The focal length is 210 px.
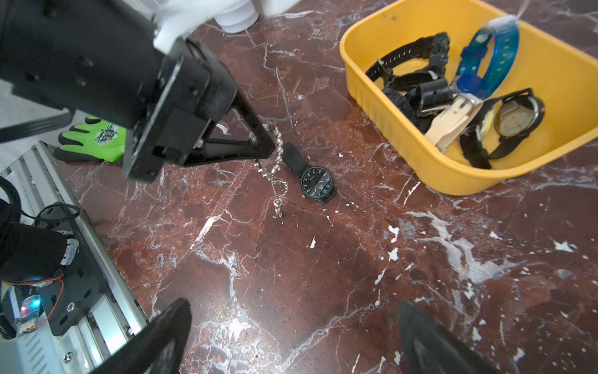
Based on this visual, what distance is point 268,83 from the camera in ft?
1.21

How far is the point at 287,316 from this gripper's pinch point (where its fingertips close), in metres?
0.14

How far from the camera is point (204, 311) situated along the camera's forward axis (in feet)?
0.77

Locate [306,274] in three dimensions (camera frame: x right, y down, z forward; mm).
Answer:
(16, 87, 227)

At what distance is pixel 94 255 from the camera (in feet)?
0.98

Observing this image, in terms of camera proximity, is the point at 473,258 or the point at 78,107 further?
the point at 473,258

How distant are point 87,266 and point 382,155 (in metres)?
0.41

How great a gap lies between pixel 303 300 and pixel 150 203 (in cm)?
26.0

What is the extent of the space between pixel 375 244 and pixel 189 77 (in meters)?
0.21

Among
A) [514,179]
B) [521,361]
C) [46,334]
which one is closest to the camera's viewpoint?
[521,361]

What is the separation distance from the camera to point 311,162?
28.4 centimetres

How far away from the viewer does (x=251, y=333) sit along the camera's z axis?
0.21 meters

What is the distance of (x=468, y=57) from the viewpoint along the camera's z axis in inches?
10.16

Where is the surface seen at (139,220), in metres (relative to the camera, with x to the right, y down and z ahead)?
(-0.222, 0.044, 0.307)

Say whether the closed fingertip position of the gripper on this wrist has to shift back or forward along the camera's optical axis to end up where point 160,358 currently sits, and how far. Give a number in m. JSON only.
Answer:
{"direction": "back", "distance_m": 0.018}

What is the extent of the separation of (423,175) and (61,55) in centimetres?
27.3

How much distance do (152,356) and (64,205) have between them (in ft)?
1.38

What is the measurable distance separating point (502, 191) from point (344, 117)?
19.2 centimetres

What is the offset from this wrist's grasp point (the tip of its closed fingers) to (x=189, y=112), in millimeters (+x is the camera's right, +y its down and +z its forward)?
(-49, -84, 4)

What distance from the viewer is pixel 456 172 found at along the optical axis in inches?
7.02

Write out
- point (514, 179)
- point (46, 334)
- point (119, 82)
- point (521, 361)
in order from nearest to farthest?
point (119, 82) → point (521, 361) → point (514, 179) → point (46, 334)

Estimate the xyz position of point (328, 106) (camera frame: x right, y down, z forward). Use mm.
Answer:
(55, -115, 318)

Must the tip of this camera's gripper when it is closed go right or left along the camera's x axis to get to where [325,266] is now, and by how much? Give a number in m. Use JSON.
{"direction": "right", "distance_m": 0.035}

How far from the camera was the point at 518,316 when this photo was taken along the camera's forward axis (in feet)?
0.58

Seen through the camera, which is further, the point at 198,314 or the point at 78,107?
the point at 198,314

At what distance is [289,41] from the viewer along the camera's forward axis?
1.332ft

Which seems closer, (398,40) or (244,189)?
(244,189)
